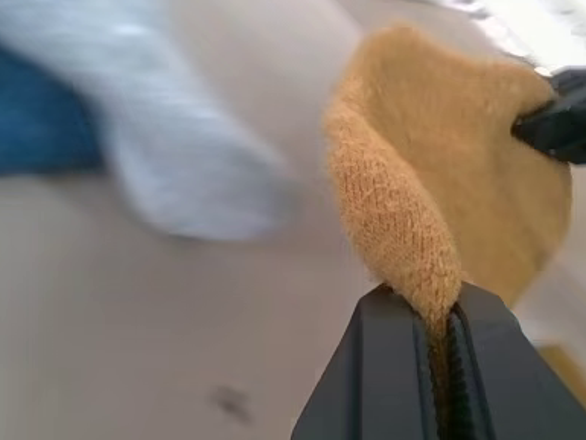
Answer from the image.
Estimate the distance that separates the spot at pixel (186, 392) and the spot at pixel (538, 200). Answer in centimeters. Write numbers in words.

twelve centimetres

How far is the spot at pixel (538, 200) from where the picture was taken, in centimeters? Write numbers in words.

eighteen centimetres

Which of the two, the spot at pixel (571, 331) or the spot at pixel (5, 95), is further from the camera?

the spot at pixel (571, 331)

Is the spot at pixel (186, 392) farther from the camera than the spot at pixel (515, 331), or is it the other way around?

the spot at pixel (186, 392)

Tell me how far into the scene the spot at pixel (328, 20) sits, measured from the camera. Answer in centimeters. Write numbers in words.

thirty-seven centimetres

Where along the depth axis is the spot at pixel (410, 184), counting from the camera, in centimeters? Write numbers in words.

nine centimetres

